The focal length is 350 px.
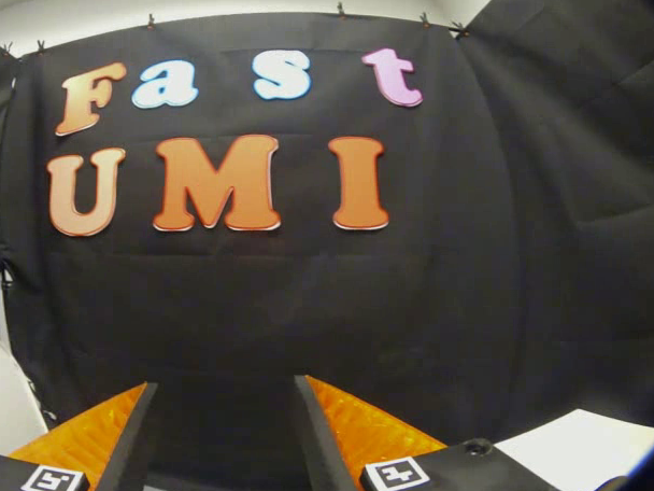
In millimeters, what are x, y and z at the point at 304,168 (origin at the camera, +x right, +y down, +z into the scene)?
(-60, -270, 1064)

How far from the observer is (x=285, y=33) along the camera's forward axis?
1.15m

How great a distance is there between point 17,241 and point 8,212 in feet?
0.50

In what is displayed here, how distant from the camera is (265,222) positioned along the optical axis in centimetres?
103.6

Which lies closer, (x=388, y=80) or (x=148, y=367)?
(x=148, y=367)

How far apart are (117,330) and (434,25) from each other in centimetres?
190.3

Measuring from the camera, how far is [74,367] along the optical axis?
1.00 metres

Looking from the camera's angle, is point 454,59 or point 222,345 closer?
point 222,345

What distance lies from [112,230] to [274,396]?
2.712ft

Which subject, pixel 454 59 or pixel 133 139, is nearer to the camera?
pixel 133 139

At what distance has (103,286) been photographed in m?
1.00

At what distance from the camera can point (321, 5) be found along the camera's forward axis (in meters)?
1.24

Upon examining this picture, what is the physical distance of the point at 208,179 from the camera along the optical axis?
40.53 inches

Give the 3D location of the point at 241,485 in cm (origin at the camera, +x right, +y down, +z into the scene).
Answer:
(-23.7, 104.2, 101.8)

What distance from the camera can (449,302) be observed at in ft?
3.52

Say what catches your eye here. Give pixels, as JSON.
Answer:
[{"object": "white tabletop", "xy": [587, 450]}]

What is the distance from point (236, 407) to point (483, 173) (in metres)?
1.21

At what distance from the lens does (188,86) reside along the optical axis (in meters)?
1.07
